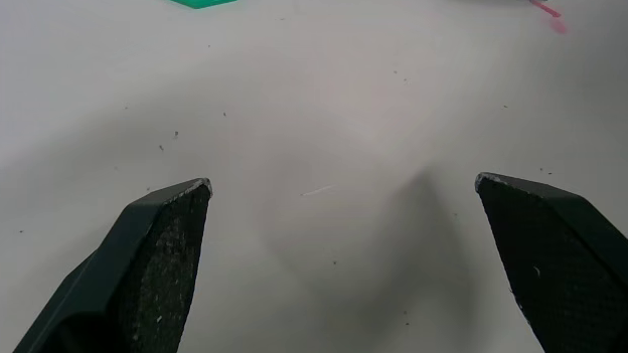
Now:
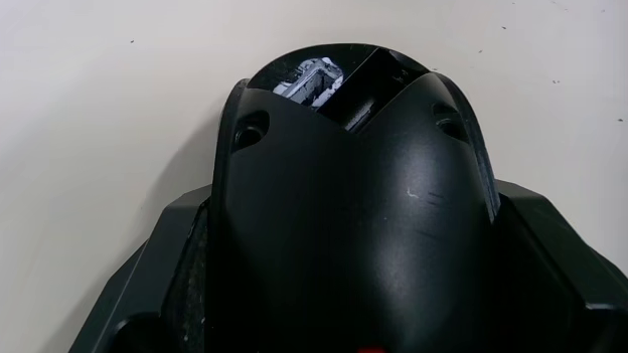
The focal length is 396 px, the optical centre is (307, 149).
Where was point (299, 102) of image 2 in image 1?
out of view
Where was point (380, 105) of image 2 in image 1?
out of view
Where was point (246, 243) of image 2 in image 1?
out of view
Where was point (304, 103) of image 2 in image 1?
out of view
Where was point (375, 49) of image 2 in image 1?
out of view
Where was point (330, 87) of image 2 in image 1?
out of view
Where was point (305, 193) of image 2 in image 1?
out of view
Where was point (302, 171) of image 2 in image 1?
out of view
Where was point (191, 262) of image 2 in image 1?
on the gripper
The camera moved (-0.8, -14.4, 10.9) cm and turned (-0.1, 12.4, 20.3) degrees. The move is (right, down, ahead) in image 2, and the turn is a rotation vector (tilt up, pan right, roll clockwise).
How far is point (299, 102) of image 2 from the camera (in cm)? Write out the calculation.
In image 1: out of view, so can't triangulate
Depth ≈ 9.5 cm
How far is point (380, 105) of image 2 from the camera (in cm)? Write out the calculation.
In image 1: out of view, so can't triangulate
Depth ≈ 9.7 cm
